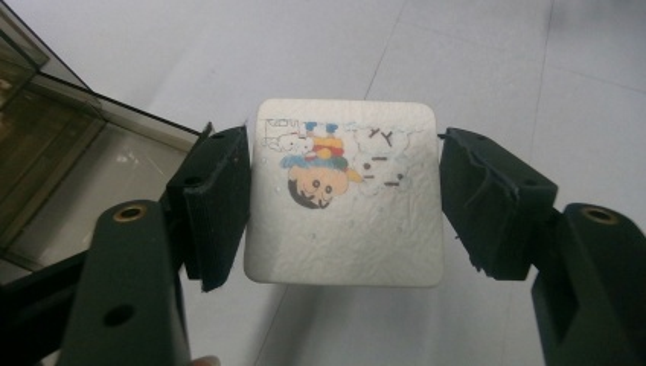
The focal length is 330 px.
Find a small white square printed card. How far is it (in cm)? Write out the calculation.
Location: (343, 229)
Endpoints: (251, 190), (439, 195)
Apparent size = √((439 - 251)² + (195 - 190)²) = 188 px
True size ≈ 5.1 cm
Distance from the camera = focal length · true size / apparent size = 330 · 5.1 / 188 = 9.0 cm
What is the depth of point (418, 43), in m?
0.203
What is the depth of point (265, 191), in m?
0.090
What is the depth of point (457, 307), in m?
0.140
